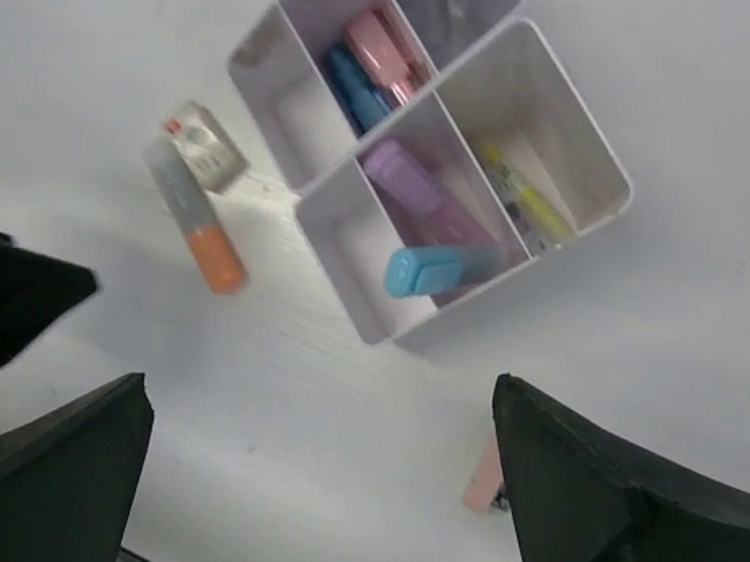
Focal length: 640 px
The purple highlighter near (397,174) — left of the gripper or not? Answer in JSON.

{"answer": false}

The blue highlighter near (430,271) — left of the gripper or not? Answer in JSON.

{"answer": false}

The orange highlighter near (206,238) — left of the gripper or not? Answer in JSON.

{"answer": true}

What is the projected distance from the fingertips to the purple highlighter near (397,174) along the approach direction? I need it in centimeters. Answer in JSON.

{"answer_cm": 17.9}

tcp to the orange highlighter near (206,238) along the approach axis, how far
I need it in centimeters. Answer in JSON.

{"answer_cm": 23.0}

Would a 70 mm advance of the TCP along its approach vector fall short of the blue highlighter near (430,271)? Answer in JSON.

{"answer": true}

